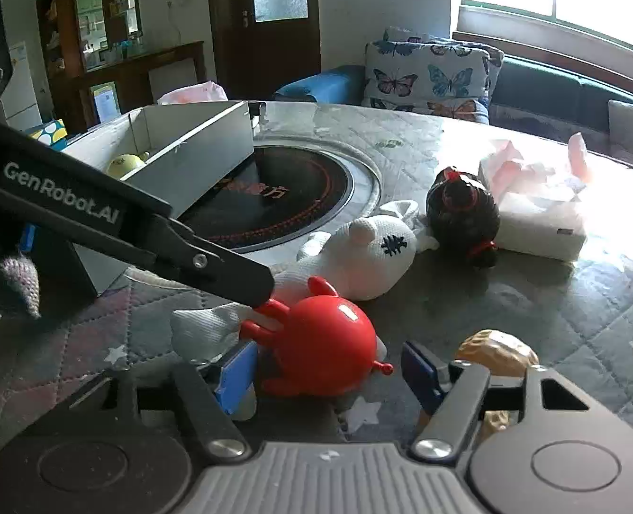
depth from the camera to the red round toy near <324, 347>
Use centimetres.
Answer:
15 cm
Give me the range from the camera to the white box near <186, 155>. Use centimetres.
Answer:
31 cm
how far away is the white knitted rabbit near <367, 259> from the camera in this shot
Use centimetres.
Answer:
20 cm
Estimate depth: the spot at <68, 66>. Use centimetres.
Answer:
291 cm
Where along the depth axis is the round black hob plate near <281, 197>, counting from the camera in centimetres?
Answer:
35 cm
